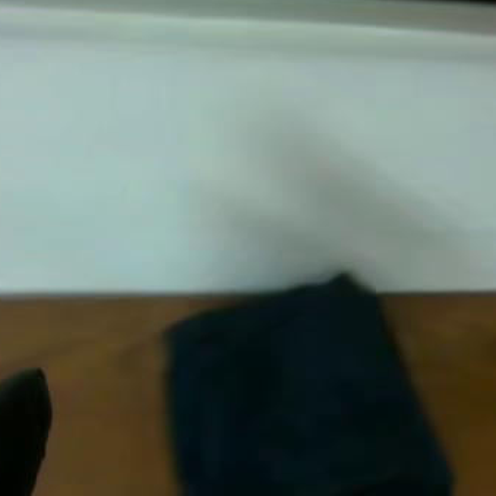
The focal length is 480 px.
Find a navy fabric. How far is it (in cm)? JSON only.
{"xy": [297, 417], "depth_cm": 48.0}
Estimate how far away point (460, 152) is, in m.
0.480
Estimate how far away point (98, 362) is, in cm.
56.3
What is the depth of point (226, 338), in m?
0.509
